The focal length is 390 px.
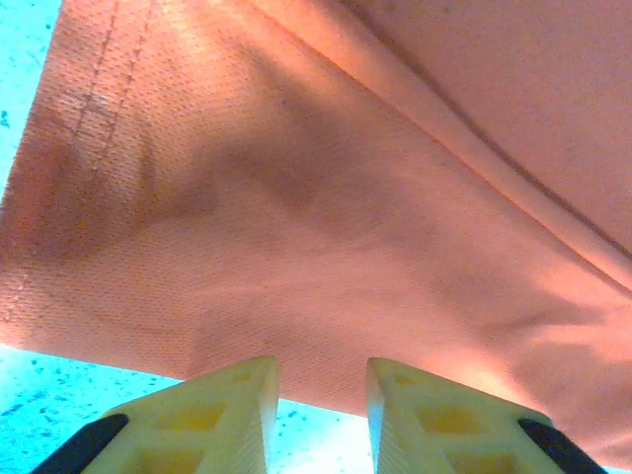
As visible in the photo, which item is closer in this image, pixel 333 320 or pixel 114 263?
pixel 114 263

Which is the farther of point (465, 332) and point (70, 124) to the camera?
point (465, 332)

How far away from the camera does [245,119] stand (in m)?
0.11

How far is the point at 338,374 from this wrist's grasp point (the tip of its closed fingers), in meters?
0.08

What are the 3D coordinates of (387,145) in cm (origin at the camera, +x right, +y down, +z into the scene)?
(2.4, -3.0, 12.7)

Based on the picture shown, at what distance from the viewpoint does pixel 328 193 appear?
12.8cm

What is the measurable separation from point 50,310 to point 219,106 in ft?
0.27

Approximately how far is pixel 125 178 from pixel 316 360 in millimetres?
99

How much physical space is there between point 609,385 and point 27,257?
0.915 feet

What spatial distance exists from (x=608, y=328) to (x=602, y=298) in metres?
0.02

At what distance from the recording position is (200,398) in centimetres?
7.0

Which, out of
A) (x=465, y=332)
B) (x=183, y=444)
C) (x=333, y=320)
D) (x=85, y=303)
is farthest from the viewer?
(x=465, y=332)

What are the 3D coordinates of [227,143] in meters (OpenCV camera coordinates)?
(-0.026, -0.027, 0.113)

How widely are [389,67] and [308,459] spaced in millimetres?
173

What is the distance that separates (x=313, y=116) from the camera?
0.12 metres

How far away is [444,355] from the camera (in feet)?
0.58

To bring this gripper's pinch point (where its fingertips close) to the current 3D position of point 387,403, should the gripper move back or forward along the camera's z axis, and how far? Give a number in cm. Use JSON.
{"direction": "back", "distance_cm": 2.4}

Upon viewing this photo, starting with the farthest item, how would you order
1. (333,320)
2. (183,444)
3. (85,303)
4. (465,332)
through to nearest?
(465,332) → (333,320) → (85,303) → (183,444)

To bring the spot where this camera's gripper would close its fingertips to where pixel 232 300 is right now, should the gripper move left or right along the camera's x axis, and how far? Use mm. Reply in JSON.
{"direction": "left", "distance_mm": 31}

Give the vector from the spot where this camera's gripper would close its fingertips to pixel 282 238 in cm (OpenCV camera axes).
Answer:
(-1.2, -3.4, 3.7)

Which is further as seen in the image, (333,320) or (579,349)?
(579,349)

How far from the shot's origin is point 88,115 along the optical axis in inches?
3.94

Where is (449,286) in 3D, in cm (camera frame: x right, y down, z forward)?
(5.6, 2.1, 16.0)

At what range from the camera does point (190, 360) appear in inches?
5.53

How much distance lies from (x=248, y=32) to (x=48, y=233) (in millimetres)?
79

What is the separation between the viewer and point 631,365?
21.3cm

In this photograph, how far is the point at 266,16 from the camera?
0.334 feet
